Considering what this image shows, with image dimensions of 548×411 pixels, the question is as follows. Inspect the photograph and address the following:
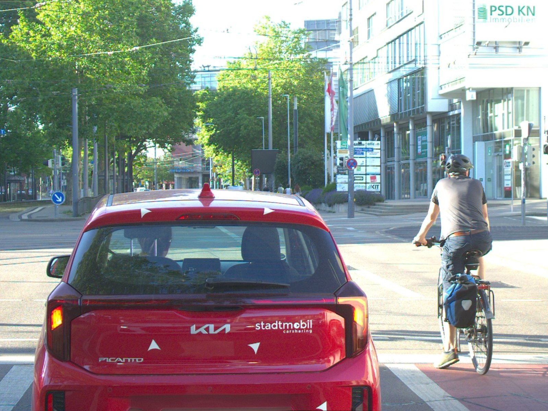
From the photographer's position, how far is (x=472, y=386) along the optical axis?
30.2ft

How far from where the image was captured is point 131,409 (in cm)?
506

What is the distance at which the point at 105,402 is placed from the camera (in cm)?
503

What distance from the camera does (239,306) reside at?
522 centimetres

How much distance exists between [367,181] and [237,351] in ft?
210

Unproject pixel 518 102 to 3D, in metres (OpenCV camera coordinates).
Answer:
(14.18, -5.93, 68.16)

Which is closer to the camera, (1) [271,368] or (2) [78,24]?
(1) [271,368]

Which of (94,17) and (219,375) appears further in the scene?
(94,17)

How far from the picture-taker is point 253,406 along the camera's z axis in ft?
16.7

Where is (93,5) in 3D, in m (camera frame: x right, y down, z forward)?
(-9.52, -10.45, 61.81)

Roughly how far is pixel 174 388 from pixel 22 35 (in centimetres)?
6111

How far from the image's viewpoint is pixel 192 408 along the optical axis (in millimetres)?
5103

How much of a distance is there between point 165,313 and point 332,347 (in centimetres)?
74

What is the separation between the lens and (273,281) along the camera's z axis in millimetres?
5207

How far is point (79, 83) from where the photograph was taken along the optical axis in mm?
62041

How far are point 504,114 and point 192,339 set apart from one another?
6751 centimetres

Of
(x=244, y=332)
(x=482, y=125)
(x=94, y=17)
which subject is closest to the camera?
(x=244, y=332)

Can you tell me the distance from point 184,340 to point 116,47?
58.4 metres

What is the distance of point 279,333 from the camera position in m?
5.11

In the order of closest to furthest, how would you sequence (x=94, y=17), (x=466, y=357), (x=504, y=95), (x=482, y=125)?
(x=466, y=357) → (x=94, y=17) → (x=504, y=95) → (x=482, y=125)

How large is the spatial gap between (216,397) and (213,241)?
2.27 ft

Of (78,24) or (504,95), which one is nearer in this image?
(78,24)

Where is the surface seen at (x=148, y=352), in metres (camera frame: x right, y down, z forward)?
(-0.54, 0.63, 5.06)
